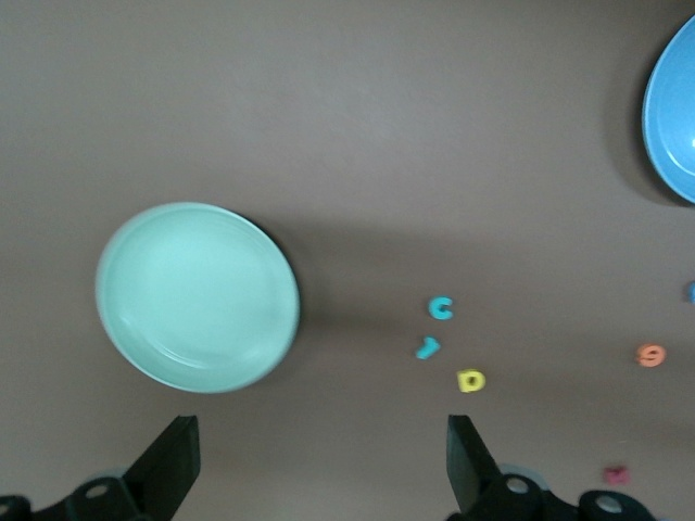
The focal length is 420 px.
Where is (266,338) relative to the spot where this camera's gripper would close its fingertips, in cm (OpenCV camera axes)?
(-7.8, 1.4, 27.9)

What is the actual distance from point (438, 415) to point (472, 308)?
0.13 metres

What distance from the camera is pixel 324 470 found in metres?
0.50

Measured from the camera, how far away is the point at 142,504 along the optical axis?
4.37 inches

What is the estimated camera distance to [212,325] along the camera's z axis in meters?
0.45

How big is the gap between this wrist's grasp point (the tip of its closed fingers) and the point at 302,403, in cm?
32.8

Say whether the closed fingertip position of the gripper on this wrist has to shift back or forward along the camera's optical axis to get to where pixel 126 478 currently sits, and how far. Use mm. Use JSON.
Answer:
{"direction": "back", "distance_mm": 50}

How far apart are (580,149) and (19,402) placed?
663 mm

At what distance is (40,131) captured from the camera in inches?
15.93

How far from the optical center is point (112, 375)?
465mm

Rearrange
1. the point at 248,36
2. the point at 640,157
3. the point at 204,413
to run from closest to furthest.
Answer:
the point at 248,36
the point at 640,157
the point at 204,413

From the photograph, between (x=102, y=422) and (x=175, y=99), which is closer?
(x=175, y=99)

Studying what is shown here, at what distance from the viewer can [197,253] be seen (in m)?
0.43

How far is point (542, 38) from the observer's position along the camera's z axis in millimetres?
391

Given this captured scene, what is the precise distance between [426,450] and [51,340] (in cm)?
43.9

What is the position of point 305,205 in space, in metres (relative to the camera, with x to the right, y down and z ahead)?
(-0.045, -0.060, 0.425)

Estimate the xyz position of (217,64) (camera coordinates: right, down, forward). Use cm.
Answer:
(-12.5, -18.9, 39.3)

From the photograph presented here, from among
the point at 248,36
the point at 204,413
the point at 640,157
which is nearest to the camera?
the point at 248,36

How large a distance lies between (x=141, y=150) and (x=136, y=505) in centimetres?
38.2

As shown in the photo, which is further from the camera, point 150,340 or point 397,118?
point 150,340

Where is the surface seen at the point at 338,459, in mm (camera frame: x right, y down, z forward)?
(-15, 229, 494)

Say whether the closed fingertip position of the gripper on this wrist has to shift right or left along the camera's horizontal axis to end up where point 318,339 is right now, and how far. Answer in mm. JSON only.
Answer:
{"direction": "left", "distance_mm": 25}

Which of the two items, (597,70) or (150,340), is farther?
(150,340)

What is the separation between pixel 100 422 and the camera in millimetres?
479

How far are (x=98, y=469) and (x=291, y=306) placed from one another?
0.32m

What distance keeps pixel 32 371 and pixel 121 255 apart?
0.19m

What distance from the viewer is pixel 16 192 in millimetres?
418
